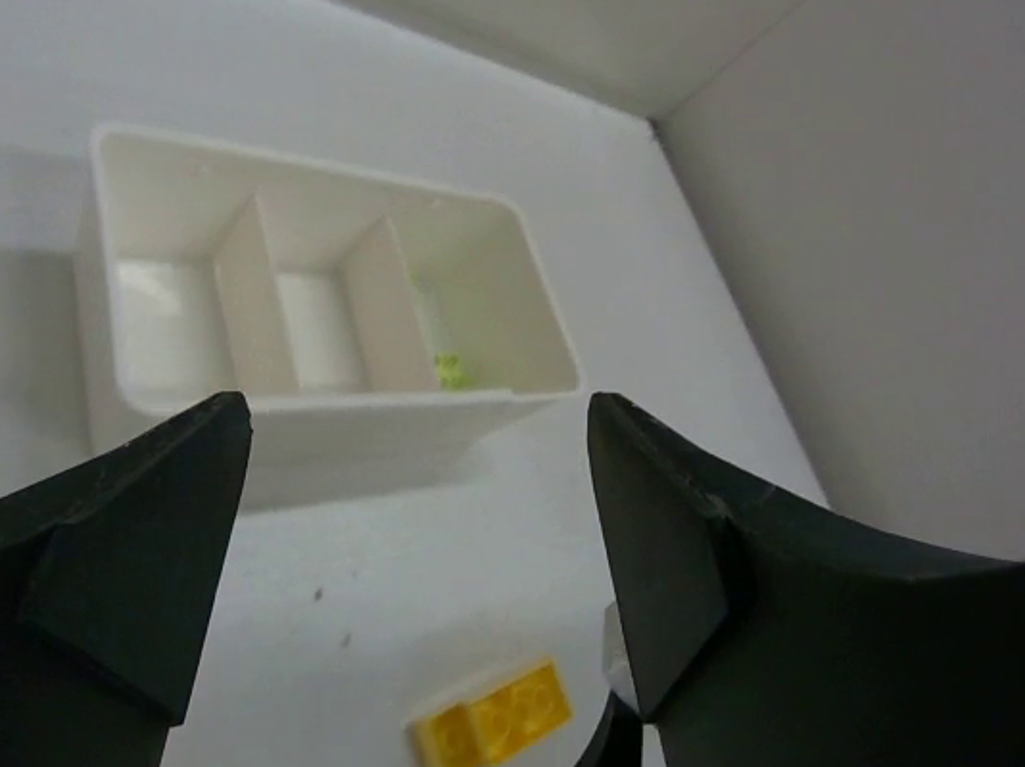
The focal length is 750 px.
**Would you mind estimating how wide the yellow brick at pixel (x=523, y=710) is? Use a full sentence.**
The span of the yellow brick at pixel (x=523, y=710) from edge to edge is 3.1 centimeters.

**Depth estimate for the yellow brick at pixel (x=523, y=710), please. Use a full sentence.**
The picture puts the yellow brick at pixel (x=523, y=710) at a depth of 38.0 centimeters.

